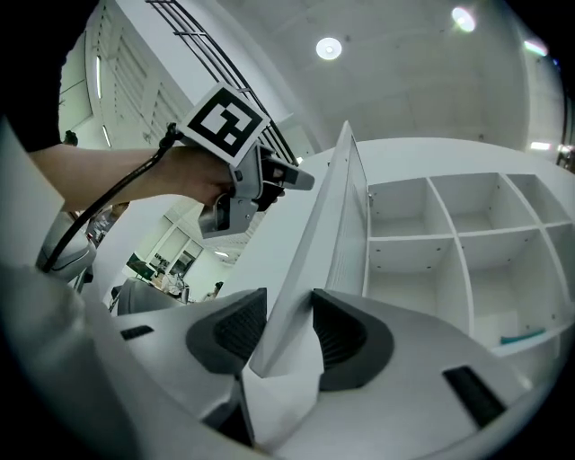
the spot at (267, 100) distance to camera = 266.7 centimeters
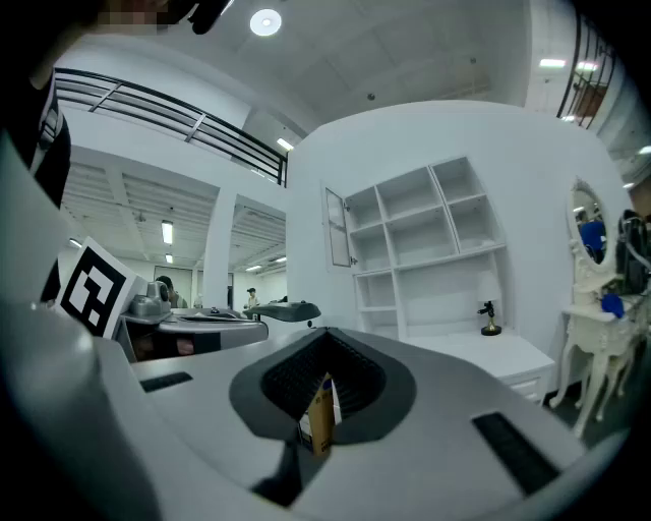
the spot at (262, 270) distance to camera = 579.2 centimeters
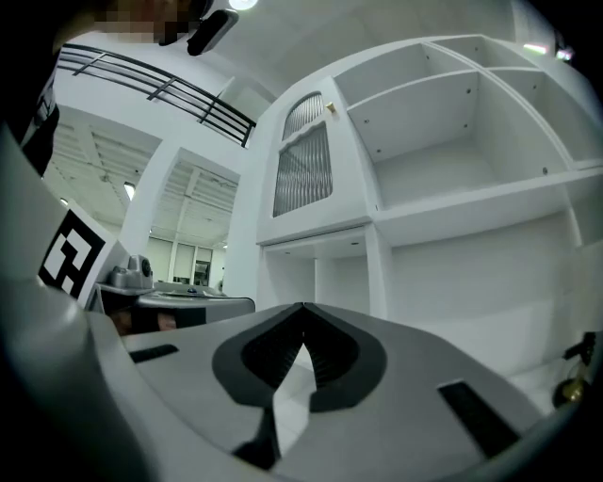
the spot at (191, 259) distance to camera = 536.6 centimeters
